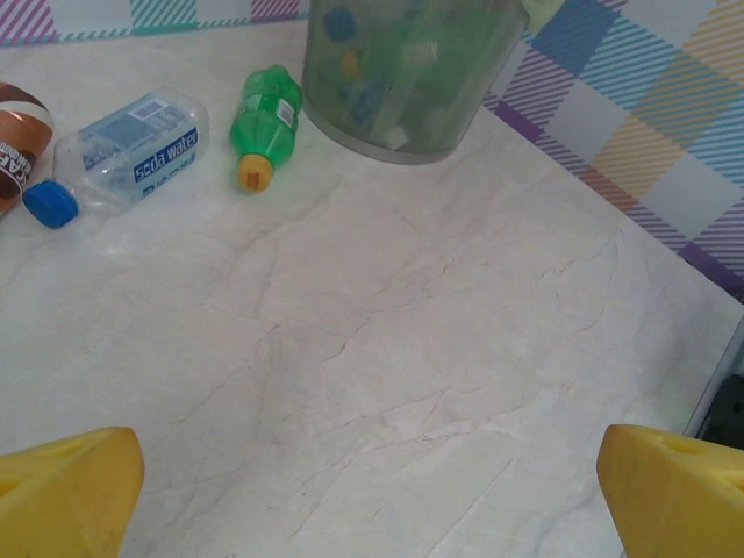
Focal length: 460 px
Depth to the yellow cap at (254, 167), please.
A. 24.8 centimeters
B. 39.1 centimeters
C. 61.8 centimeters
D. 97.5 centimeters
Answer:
B. 39.1 centimeters
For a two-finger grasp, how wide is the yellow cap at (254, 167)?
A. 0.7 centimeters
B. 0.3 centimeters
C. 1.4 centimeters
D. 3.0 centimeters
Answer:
D. 3.0 centimeters
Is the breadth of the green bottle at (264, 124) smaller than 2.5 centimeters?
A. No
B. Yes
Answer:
A. No
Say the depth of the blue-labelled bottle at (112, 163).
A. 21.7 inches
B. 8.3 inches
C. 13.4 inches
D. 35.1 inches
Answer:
C. 13.4 inches
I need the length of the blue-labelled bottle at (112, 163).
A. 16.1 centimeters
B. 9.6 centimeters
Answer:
A. 16.1 centimeters
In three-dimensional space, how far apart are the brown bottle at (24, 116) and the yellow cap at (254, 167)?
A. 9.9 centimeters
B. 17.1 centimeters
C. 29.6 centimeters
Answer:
B. 17.1 centimeters
